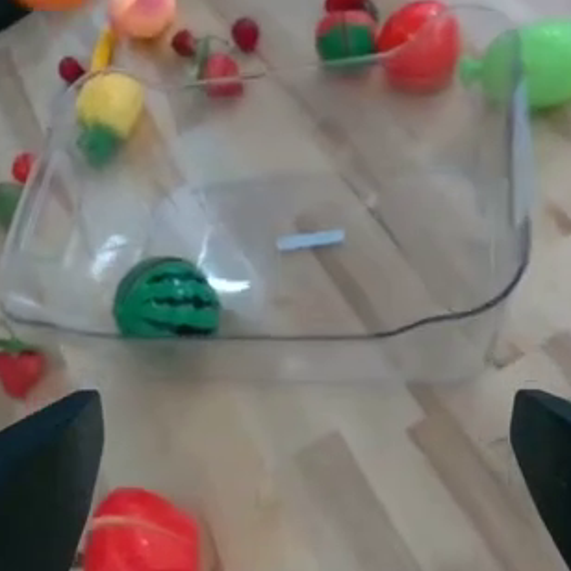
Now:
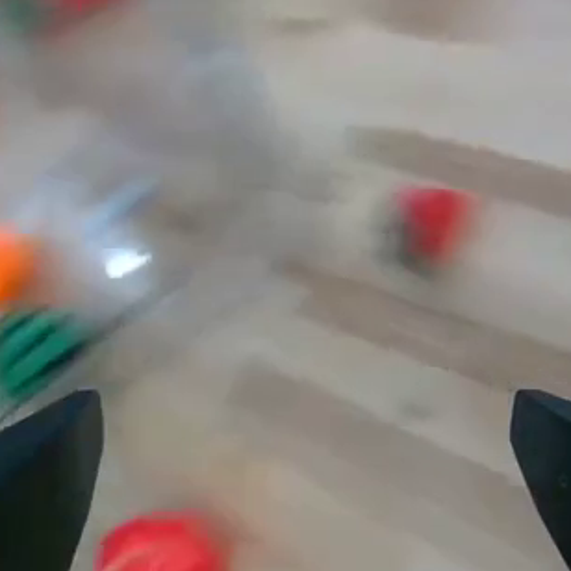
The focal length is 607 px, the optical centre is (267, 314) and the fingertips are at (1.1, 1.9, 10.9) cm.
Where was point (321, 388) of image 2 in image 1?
[381, 503]
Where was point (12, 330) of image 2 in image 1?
[173, 278]
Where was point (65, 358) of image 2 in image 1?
[196, 332]
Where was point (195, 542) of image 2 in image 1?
[185, 547]
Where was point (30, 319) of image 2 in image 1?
[192, 280]
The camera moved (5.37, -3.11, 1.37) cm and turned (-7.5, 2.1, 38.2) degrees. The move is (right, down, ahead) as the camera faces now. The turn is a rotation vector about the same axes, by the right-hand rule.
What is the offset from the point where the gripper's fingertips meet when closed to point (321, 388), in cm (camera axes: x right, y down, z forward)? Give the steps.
Match in image 1: (381, 503)
Lens distortion: small
Corrected for the turn = (381, 503) rotated by (7.5, -2.1, -38.2) degrees = (422, 324)
Shift in x = 422 - 321 = 101 px
Pixels from centre = 422 - 267 = 155 px
Depth = (focal length × move right - pixels from centre × move ahead) / shift = (607 × 5.37 - 155 × 1.37) / 101 = (3259.59 - 212.35) / 101 = 3047.24 / 101 = 30.2 cm
Right of the camera = (x - centre x) × depth / focal length = (321 - 267) × 30.2 / 607 = 2.7 cm
Down from the camera = (y - centre y) × depth / focal length = (388 - 314) × 30.2 / 607 = 3.7 cm
Offset = (right, down, depth) - fingertips = (2.7, 3.7, 30.2) - (1.1, 1.9, 10.9) = (1.6, 1.8, 19.3) cm
Between the fingers? no
